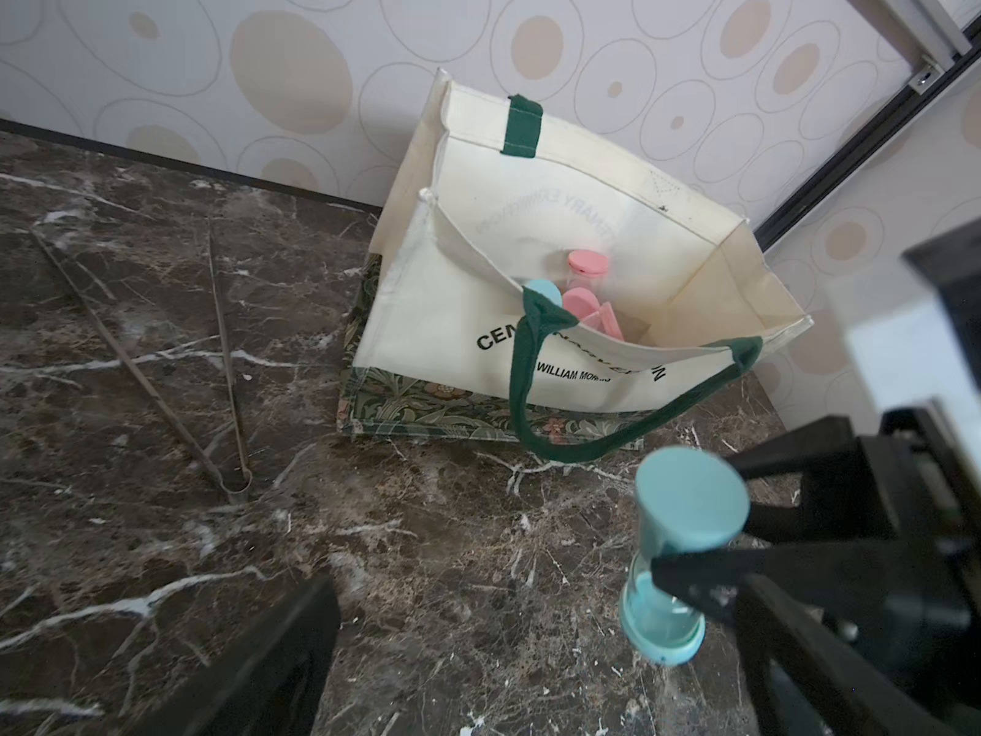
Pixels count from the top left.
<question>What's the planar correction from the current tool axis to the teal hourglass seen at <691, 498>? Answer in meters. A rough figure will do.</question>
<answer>Go 0.06 metres to the right and 0.03 metres down.</answer>
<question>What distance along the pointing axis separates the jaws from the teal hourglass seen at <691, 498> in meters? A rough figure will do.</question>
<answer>Estimated 0.06 metres.</answer>
